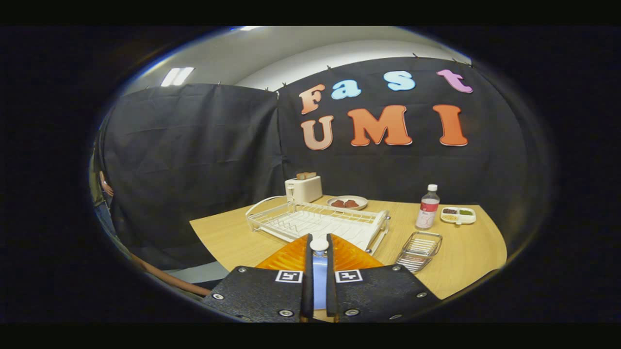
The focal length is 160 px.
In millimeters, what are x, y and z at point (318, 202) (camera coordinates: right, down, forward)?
(17, 134, 840)

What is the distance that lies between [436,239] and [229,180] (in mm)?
1272

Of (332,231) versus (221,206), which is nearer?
(332,231)

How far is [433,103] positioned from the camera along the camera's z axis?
53.3cm

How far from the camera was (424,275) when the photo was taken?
0.23 m

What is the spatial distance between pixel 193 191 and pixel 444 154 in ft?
5.08

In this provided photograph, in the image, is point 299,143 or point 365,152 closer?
point 365,152

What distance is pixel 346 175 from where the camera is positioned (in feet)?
3.14

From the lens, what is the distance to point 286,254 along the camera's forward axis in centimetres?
9.9

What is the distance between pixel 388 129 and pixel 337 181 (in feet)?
1.56

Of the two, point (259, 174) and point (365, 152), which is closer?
point (365, 152)

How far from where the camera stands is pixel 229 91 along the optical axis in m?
0.96

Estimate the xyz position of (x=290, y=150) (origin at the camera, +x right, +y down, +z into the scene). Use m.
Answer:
(-0.197, -0.285, 1.245)

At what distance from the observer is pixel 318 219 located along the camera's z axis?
0.61m

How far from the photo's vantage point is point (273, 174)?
1.27 meters

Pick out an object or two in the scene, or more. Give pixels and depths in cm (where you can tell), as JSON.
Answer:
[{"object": "table", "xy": [465, 252]}, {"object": "bottle", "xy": [428, 207], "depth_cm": 39.2}, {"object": "white dish rack", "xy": [318, 223], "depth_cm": 57.4}, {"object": "wire basket", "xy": [419, 248]}, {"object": "small divided tray", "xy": [458, 215]}]

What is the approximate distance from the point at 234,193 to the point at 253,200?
0.593ft

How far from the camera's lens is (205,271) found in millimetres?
876
